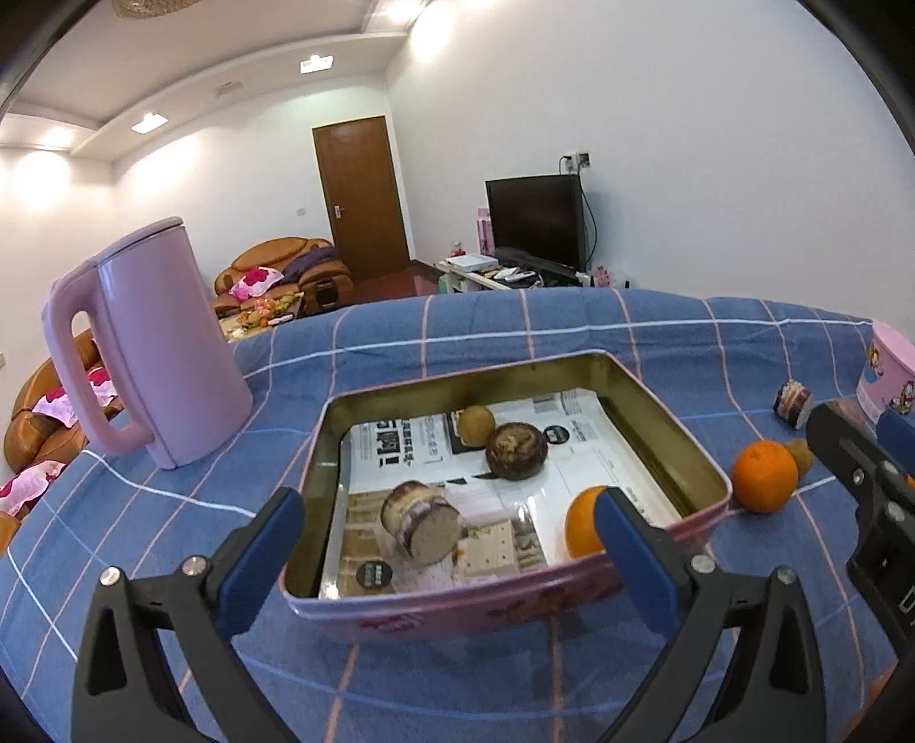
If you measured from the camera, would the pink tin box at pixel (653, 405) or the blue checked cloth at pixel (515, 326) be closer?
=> the pink tin box
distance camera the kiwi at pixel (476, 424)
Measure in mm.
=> ~223mm
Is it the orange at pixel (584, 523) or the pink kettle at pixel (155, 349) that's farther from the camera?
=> the pink kettle
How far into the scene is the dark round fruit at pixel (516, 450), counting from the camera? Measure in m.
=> ~0.197m
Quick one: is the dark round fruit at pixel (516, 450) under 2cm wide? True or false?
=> false
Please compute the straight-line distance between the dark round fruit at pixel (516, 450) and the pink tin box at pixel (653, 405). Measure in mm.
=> ~86mm
